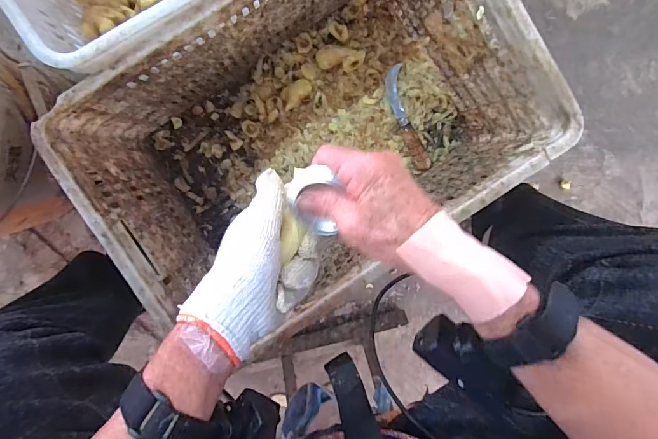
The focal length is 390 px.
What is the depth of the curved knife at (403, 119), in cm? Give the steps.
Edge pixels: (390, 68), (421, 171)
Real size parallel to the image plane ≈ 18.1 cm
Size in pixels = sqrt((421 - 390)^2 + (171 - 68)^2) = 108 px
Distance = focal length * real size / size in pixels = 390 * 18.1 / 108 = 65.4 cm
